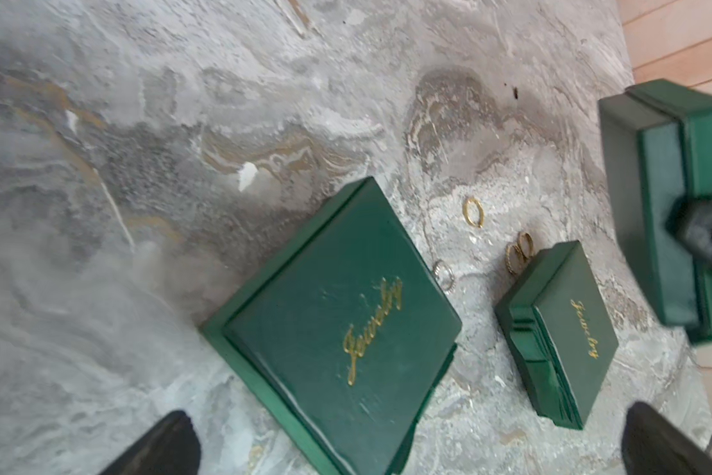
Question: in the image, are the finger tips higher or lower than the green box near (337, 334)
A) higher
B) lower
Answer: B

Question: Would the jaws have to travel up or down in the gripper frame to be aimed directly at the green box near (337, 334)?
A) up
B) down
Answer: B

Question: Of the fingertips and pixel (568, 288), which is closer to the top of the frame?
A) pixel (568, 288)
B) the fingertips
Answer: A

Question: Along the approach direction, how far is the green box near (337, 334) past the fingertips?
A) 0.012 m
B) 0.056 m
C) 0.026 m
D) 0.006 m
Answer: B

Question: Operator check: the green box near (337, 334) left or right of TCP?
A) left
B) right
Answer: A

